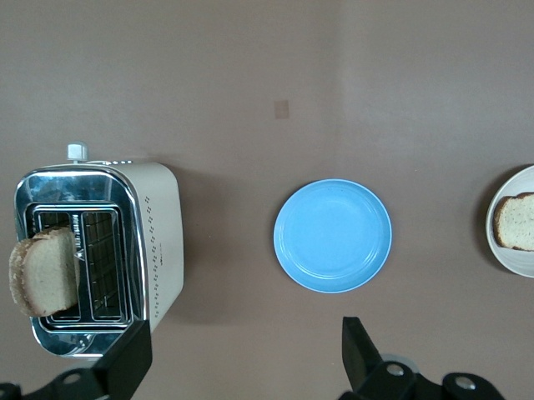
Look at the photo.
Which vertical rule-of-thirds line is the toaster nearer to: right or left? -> left
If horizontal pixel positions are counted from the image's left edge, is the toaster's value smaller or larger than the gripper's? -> smaller
